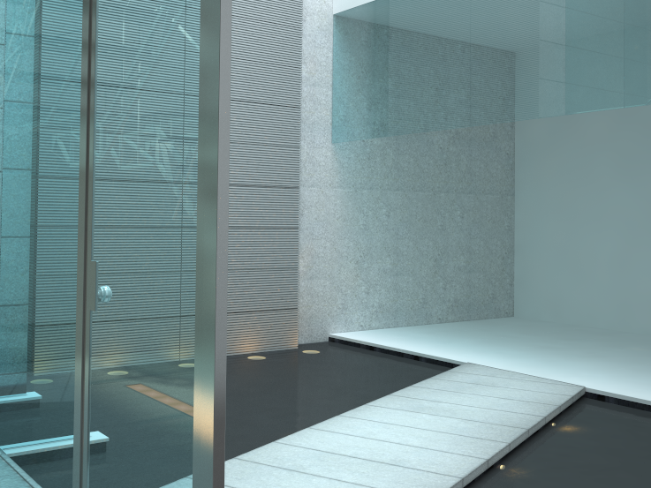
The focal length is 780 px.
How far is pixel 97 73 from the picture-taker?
7.35 ft

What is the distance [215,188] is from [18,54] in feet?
5.56

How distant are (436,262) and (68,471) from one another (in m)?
5.13

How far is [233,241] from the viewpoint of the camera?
18.7 ft

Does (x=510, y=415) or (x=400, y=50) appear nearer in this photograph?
(x=510, y=415)

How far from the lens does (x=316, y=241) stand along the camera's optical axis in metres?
6.39

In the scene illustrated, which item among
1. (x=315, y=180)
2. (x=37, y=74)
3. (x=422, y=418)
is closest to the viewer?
(x=37, y=74)

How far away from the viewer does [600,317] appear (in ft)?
23.2

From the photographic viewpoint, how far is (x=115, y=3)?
2.13 metres

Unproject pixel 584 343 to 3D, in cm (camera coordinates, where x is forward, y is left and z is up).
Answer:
(616, -201, -77)

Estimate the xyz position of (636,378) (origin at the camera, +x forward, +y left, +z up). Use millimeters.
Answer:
(4816, -1882, -810)

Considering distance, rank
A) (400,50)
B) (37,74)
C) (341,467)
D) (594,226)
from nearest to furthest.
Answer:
(37,74), (341,467), (400,50), (594,226)

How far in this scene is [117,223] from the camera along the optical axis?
6.94 feet

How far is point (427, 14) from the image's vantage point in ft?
18.1

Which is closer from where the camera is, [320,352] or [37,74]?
[37,74]

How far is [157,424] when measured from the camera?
1905 mm

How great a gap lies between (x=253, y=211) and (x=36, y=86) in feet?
10.3

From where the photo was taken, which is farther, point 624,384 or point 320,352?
point 320,352

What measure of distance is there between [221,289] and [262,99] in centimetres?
433

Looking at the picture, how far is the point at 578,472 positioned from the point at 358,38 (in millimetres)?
3985

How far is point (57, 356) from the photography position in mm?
2523

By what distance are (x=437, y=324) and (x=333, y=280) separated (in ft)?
4.13

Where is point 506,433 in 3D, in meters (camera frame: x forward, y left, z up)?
(3.51, -0.80, -0.83)
